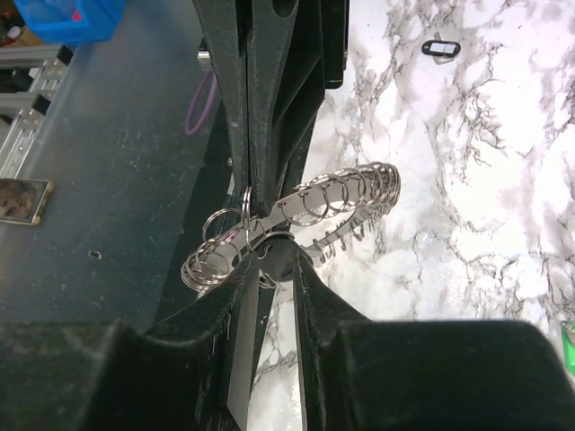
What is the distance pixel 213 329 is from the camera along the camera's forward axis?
2.98 inches

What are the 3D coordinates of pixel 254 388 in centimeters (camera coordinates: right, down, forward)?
(-3.9, 18.9, 38.8)

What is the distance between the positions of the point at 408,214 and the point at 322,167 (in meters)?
0.124

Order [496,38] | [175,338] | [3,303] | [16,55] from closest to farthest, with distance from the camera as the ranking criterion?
[175,338], [496,38], [3,303], [16,55]

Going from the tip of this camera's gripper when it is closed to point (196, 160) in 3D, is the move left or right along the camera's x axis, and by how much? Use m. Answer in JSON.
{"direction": "left", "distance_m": 0.131}

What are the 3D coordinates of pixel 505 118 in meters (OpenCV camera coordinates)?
(0.251, -0.116, 0.406)

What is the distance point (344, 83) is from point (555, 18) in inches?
10.37

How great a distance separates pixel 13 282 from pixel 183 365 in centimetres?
65.0

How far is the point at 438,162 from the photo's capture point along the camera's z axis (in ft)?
1.353

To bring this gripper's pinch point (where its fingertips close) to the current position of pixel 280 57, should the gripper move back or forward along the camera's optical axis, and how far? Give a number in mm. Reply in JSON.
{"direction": "back", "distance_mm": 19}

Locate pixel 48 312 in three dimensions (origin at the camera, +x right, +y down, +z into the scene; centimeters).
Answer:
(-34.9, 13.7, 50.5)

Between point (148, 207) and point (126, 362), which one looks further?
point (148, 207)

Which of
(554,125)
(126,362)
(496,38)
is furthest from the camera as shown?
(496,38)

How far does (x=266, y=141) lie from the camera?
0.457ft

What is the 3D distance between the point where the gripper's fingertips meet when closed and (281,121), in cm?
6.4

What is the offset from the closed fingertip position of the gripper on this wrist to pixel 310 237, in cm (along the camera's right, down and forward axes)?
(3.1, 0.5, 27.9)

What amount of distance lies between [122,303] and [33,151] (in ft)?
1.247

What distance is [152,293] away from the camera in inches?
18.32

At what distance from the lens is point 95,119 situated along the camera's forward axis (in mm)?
619

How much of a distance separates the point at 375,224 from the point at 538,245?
16.4 cm

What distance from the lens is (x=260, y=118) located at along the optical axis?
137mm

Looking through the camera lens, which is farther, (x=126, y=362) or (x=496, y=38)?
(x=496, y=38)

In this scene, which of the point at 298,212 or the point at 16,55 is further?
the point at 16,55

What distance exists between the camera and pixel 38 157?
2.071 ft

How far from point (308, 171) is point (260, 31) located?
33.4 cm

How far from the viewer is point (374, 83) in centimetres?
47.5

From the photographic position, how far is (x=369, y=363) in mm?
35
